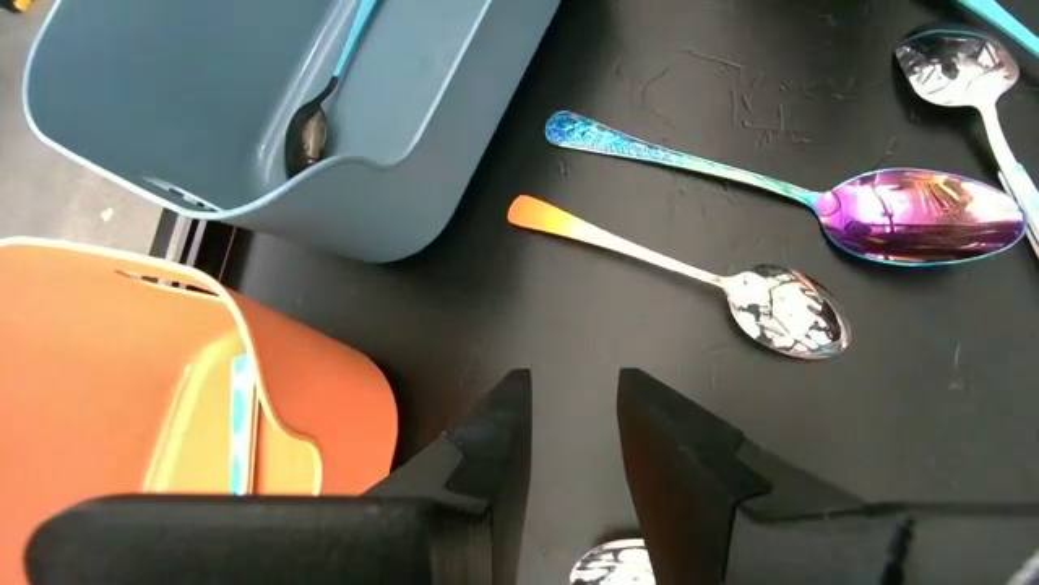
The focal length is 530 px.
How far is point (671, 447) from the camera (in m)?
0.075
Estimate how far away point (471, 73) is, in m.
0.231
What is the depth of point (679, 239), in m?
0.253
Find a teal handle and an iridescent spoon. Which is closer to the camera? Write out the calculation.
Teal handle: pixel (575, 132), depth ~ 28.2 cm
Iridescent spoon: pixel (903, 216), depth ~ 20.3 cm
Comparison: 20.3 < 28.2
Answer: iridescent spoon
